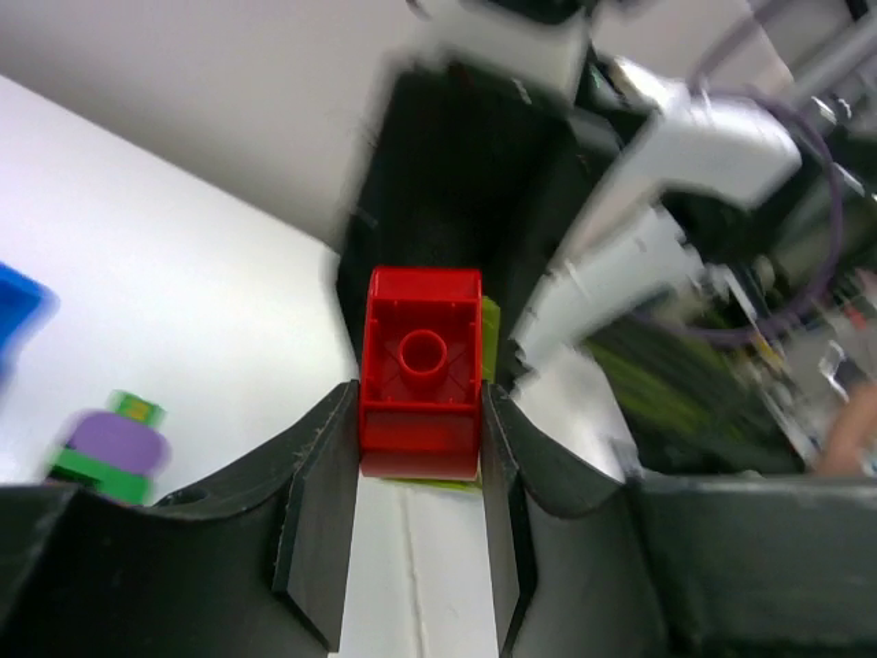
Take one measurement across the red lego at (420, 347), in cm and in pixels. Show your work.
Actual span ≈ 5.8 cm
Edge pixels: (420, 269), (420, 477)
Span in pixels = 477 - 269 = 208 px
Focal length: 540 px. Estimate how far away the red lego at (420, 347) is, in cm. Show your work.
Depth = focal length · actual span / span in pixels = 540 · 5.8 / 208 = 15.1 cm
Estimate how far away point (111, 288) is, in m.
0.47
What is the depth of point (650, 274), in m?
0.50
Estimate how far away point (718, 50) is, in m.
0.70
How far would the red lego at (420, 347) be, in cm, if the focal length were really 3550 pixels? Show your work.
Depth = focal length · actual span / span in pixels = 3550 · 5.8 / 208 = 99.0 cm
